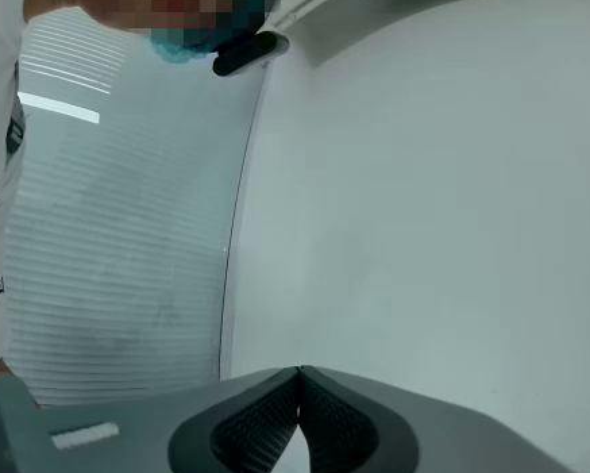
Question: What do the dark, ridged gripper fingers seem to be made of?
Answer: They seem to be made of rubber or a flexible plastic.

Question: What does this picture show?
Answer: It shows a gripper's view of pale, plain surfaces, with part of a person visible at the upper left edge.

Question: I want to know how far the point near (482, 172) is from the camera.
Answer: The depth is 41.3 centimeters.

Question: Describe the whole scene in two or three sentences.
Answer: Dark gripper fingers with ridged inner surfaces meet at the bottom of the view, in front of pale, mostly bare surfaces. On the left is a panel with horizontal ribbed lines, and on the right is a smooth white surface. At the top left, part of a person's arm is visible near something light blue and a dark, rounded object, with a pixelated patch over part of the area.

